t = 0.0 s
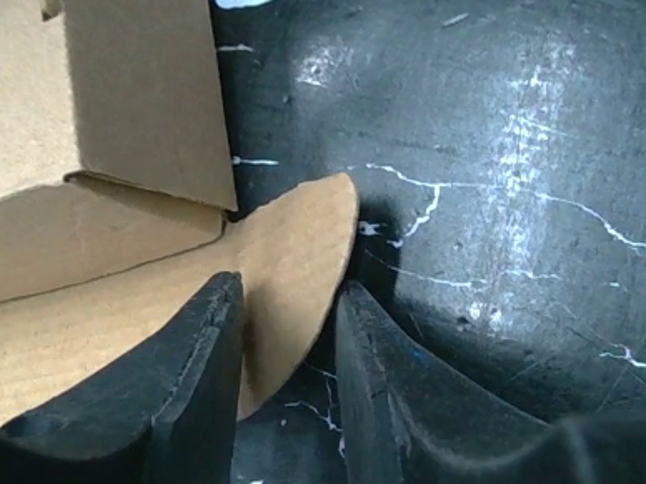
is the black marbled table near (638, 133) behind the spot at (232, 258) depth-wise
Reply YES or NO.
NO
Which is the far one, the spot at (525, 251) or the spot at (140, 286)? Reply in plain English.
The spot at (140, 286) is deeper.
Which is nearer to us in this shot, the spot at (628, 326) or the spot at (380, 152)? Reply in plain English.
That would be the spot at (628, 326).
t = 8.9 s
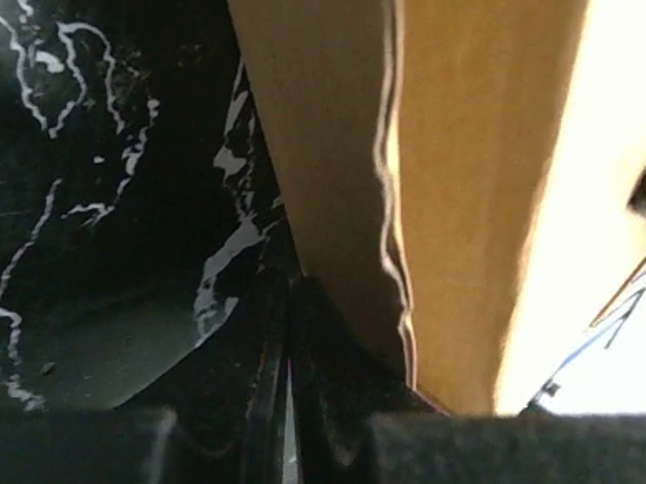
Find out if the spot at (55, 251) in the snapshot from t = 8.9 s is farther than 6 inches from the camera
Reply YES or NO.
NO
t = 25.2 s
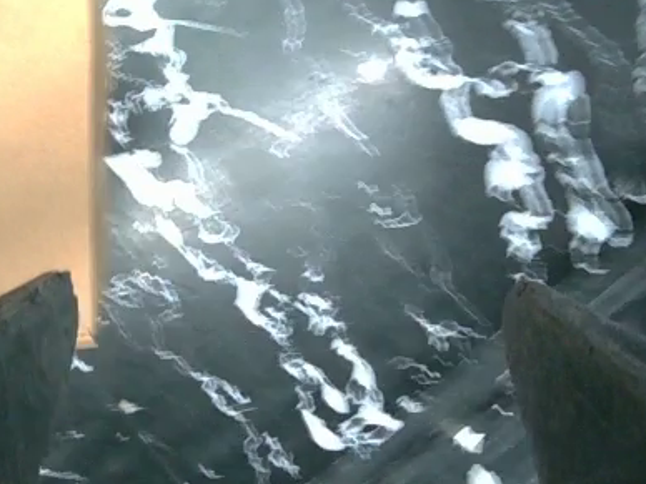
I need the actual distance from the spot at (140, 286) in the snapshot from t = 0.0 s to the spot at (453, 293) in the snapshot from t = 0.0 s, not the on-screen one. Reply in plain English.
About 2.9 inches apart.
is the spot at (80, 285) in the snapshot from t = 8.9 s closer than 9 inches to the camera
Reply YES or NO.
YES
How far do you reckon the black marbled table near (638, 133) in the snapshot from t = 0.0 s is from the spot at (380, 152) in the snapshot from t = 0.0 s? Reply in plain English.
I get 2.0 inches.
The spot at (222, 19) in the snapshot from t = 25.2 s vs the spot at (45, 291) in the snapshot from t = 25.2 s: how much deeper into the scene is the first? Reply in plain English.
6.4 inches.
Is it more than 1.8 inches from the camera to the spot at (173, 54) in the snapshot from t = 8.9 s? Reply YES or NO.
YES
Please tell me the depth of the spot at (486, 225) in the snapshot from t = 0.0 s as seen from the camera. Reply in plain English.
5.7 inches from the camera.
